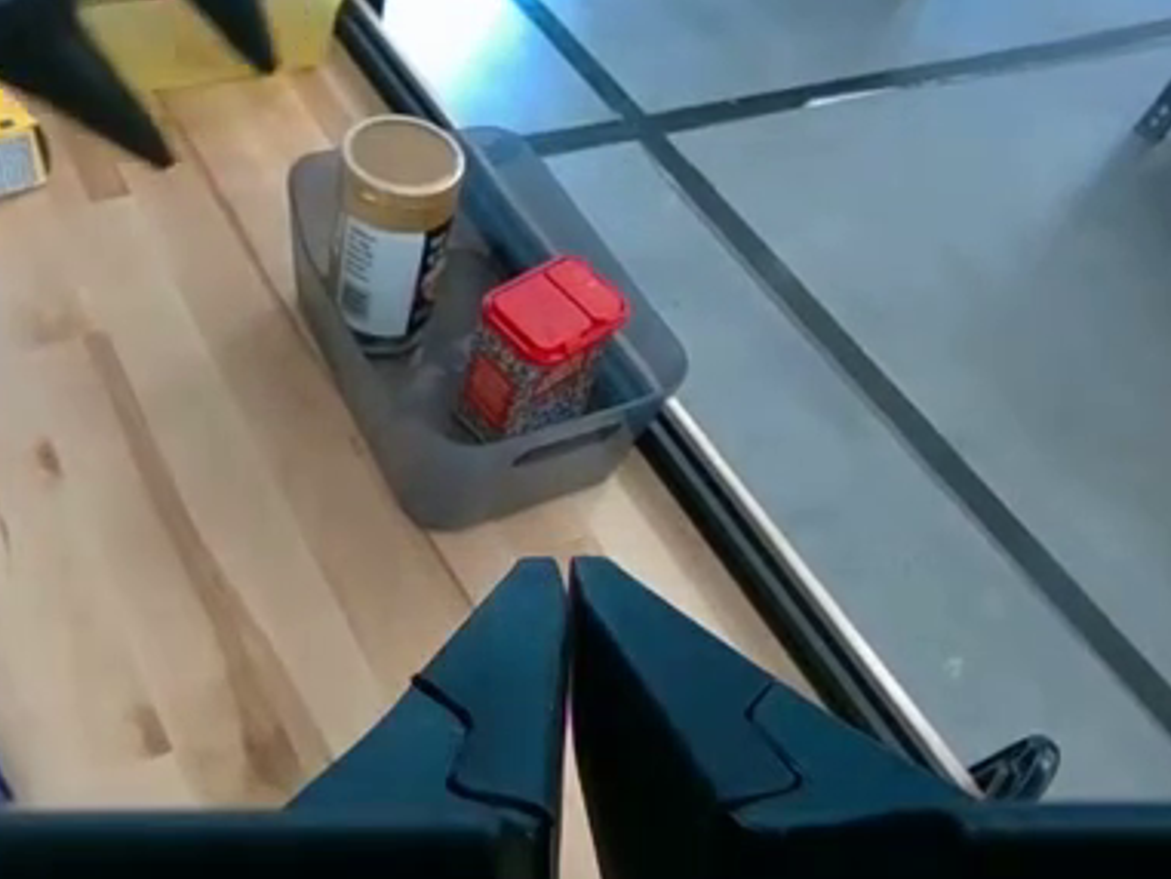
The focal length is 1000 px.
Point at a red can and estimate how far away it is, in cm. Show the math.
Location: (551, 311)
Edge pixels: (479, 324), (594, 376)
Size in the image = sqrt((594 - 479)**2 + (376 - 324)**2) = 126 px
Real size ~ 6.0 cm
Distance from the camera = focal length * real size / size in the image = 1000 * 6.0 / 126 = 47.6 cm
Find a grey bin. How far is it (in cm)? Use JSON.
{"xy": [465, 480], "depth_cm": 44.8}
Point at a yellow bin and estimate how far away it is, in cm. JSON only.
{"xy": [149, 29], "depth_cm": 59.4}
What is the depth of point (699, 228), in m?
2.064
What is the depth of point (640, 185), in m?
2.110
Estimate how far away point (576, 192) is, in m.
2.054
